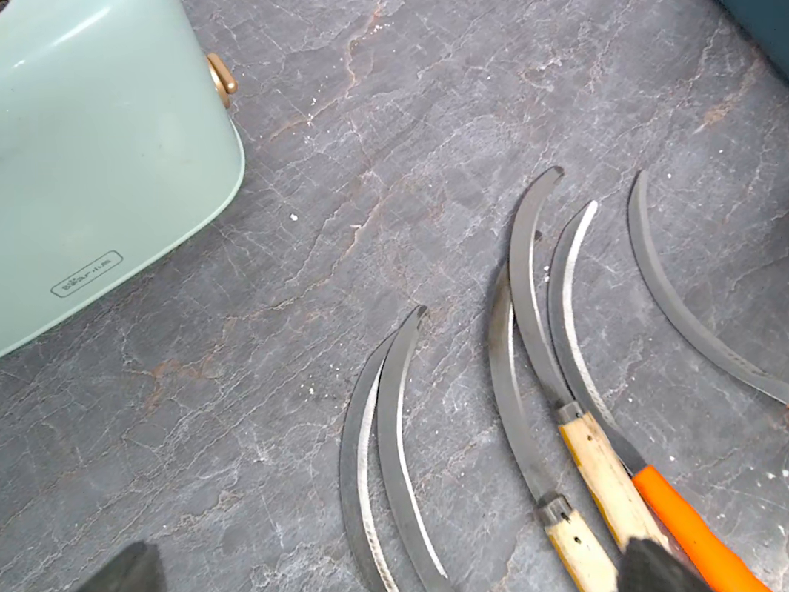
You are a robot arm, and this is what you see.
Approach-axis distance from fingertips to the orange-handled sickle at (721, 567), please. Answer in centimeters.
About 10.8 cm.
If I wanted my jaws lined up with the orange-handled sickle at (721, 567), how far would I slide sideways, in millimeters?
177 mm to the right or so.
